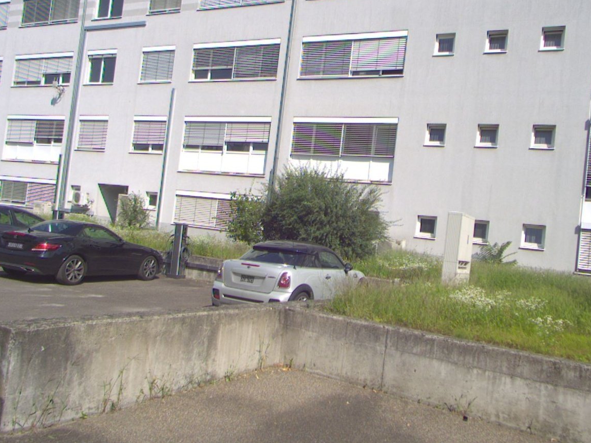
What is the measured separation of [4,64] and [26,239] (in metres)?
21.4

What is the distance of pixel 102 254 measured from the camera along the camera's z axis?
11.5 meters

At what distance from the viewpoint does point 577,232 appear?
15006 mm

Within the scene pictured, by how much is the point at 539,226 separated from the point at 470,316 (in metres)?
11.3

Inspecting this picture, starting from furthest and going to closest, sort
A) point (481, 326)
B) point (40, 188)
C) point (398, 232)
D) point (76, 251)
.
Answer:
point (40, 188)
point (398, 232)
point (76, 251)
point (481, 326)

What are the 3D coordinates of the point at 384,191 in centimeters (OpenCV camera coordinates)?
(315, -101, 1783)

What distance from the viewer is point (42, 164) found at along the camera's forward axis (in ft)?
84.3

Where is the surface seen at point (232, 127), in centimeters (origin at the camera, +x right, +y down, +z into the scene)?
(-259, -373, 2100)

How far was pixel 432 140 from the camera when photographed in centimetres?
1737

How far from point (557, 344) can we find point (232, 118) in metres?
17.6

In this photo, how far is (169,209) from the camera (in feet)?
72.2

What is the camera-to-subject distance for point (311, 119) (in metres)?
19.3

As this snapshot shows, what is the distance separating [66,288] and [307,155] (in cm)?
1113

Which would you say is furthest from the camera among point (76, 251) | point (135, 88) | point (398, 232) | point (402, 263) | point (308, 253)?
point (135, 88)

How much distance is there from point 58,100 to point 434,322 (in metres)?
24.8

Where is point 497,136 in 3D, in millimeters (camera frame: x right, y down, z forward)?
(6650, -2699, 16456)

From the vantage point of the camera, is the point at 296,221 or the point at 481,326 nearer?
the point at 481,326

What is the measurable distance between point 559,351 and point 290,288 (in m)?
4.18

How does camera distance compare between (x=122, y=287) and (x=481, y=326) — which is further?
(x=122, y=287)

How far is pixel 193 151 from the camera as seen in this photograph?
2185 cm

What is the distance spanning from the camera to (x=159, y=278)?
1349 centimetres

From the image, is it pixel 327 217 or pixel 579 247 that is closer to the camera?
pixel 327 217

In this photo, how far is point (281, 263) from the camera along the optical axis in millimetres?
8302
